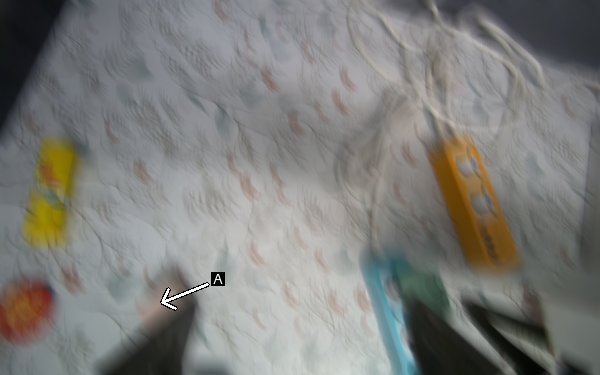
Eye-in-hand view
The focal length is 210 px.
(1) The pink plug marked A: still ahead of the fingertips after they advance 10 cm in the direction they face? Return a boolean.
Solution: False
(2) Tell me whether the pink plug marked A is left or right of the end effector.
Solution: Left.
